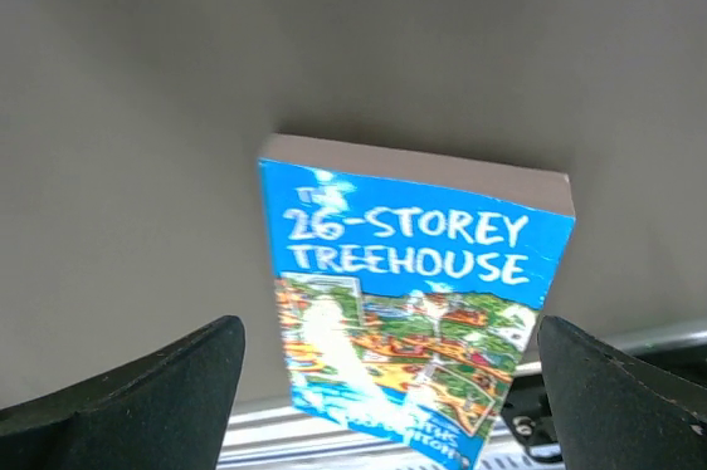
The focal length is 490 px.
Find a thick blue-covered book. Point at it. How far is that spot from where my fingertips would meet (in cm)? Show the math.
Where the fingertips would meet: at (390, 326), depth ≈ 14.9 cm
Thick blue-covered book: at (415, 260), depth ≈ 22.3 cm
Ahead = object depth − fingertip depth = 22.3 − 14.9 = 7.4 cm
Right of the fingertips ≈ 1.0 cm
Down from the fingertips ≈ -1.9 cm
Distance = √(ahead² + right² + down²) = √(7.4² + 1.0² + (-1.9)²) = 7.7 cm
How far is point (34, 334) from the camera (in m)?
0.35
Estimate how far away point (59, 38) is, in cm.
19.8
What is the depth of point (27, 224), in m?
0.28
